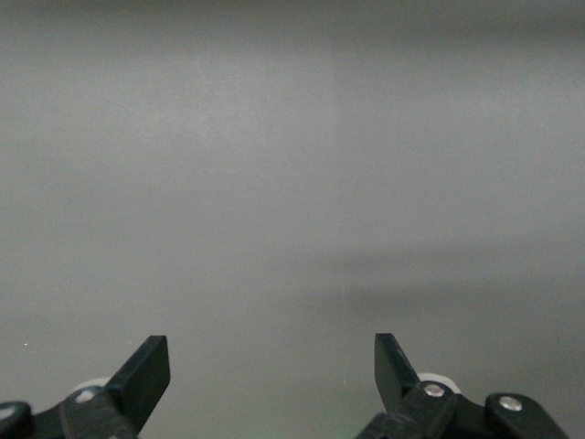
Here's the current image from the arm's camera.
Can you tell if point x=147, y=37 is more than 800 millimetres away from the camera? No.
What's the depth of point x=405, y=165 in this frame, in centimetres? 57.5 centimetres from the camera.
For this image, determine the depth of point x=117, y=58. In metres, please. I'd say 0.550 metres.
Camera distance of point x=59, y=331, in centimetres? Looks like 62.6 centimetres.
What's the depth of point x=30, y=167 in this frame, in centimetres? Its depth is about 57.9 centimetres.
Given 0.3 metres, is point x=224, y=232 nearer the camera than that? No.
